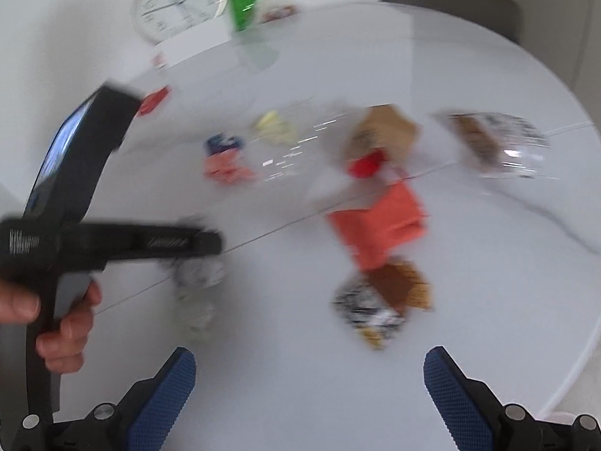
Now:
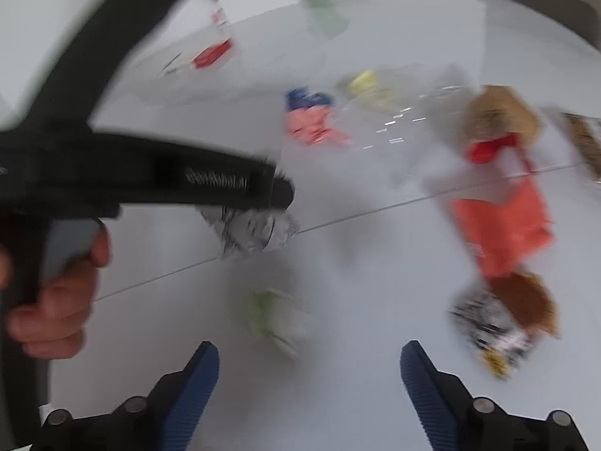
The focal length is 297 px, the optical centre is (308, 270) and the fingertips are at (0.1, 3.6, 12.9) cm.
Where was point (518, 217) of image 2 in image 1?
[385, 218]
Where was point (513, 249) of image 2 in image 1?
[380, 245]
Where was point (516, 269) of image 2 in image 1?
[388, 260]
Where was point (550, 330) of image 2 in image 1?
[422, 305]
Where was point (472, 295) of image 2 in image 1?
[350, 286]
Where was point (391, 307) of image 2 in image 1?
[286, 304]
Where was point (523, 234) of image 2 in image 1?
[389, 230]
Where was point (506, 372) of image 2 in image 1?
[382, 343]
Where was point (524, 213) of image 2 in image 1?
[391, 213]
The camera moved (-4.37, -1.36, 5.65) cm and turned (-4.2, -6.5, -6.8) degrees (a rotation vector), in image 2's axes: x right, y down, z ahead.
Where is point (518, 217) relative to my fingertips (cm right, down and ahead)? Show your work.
In image 1: (385, 218)
Lens distortion: too large to triangulate
Depth by eye ≈ 14.3 cm
Right of the camera ≈ 12.6 cm
Down from the camera ≈ -3.1 cm
Offset = (right, down, depth) - fingertips = (12.6, -3.1, 14.3) - (0.1, 3.6, 12.9) = (12.5, -6.7, 1.4) cm
Between the fingers? no
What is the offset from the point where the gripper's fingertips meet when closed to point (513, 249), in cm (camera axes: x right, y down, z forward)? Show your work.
In image 1: (380, 245)
Lens distortion: too large to triangulate
Depth by eye ≈ 14.6 cm
Right of the camera ≈ 12.2 cm
Down from the camera ≈ -1.2 cm
Offset = (right, down, depth) - fingertips = (12.2, -1.2, 14.6) - (0.1, 3.6, 12.9) = (12.1, -4.8, 1.7) cm
Between the fingers? no
